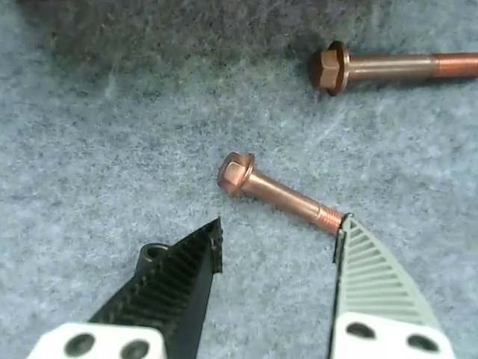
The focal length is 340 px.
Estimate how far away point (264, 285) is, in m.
0.163
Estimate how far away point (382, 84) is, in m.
0.142
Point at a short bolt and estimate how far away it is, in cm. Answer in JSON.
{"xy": [273, 194], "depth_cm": 14.6}
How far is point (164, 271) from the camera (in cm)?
10.1
